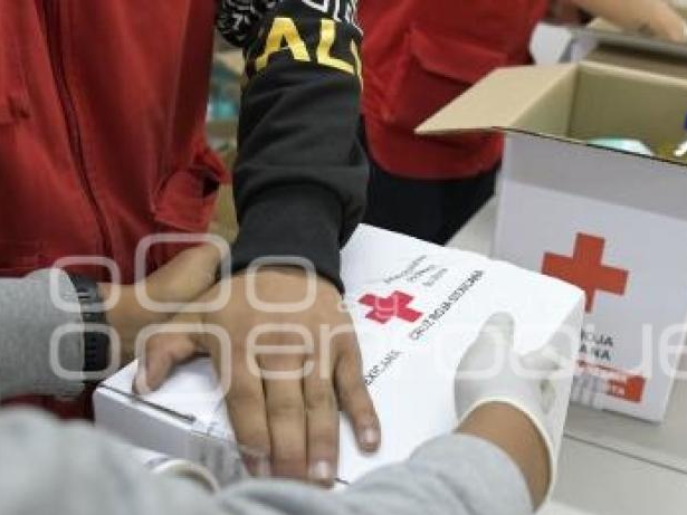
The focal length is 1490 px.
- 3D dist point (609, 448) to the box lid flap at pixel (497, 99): 0.4m
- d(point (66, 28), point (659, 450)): 0.7m
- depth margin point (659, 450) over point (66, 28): 0.2m
